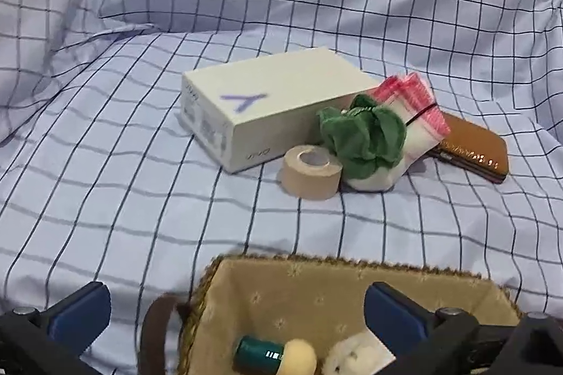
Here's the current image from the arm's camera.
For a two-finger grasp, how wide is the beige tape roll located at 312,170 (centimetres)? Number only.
4.8
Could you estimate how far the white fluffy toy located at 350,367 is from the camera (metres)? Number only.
0.242
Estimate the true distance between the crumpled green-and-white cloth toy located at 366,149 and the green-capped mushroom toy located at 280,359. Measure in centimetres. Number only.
17.0
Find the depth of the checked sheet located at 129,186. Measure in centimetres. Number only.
32.2
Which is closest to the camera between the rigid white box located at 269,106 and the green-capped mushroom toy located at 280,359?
green-capped mushroom toy
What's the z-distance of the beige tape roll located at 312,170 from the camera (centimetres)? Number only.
31.4
